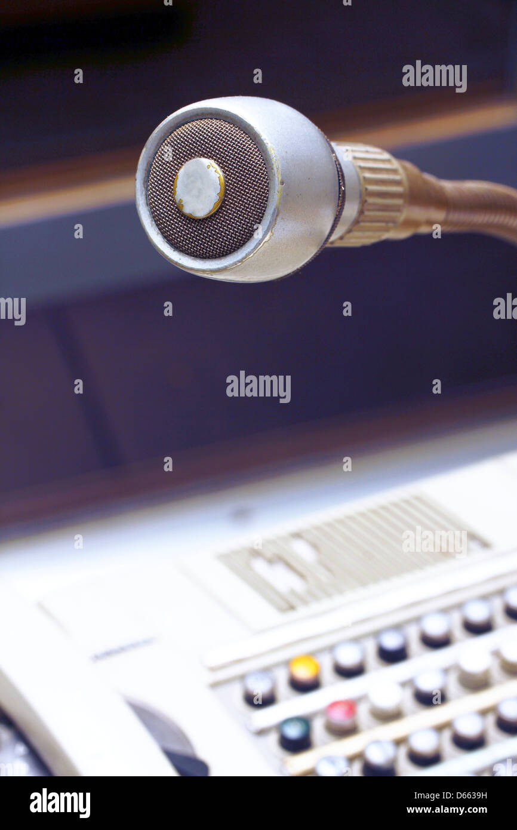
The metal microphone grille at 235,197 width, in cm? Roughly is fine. 3 cm
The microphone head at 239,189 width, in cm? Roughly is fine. 4 cm
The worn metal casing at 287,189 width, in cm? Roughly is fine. 4 cm
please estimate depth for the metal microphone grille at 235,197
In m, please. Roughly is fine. 0.27 m
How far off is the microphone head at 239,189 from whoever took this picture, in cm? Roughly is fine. 27 cm
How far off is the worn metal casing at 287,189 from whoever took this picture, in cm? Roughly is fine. 26 cm
